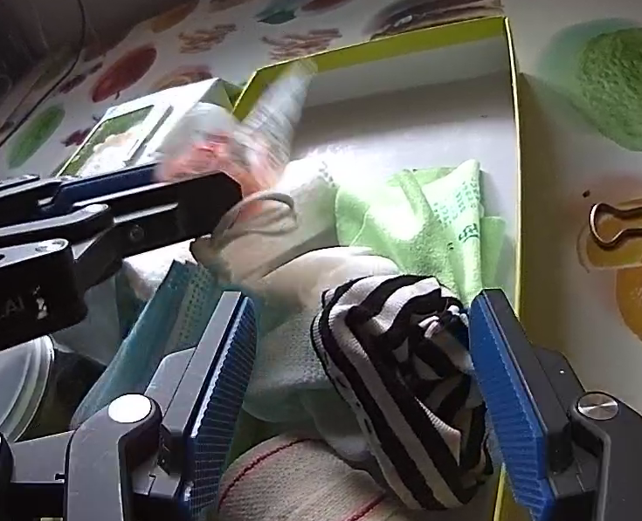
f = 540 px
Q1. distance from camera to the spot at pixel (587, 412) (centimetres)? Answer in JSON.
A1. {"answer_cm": 7.6}

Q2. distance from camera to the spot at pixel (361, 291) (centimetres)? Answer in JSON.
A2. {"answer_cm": 14.2}

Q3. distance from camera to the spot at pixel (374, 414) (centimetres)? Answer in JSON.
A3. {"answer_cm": 13.3}

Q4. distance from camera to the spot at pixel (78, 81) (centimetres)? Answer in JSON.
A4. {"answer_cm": 57.2}

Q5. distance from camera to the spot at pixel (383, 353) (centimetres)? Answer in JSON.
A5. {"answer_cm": 13.4}

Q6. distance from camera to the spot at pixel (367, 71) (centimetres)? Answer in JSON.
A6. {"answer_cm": 28.4}

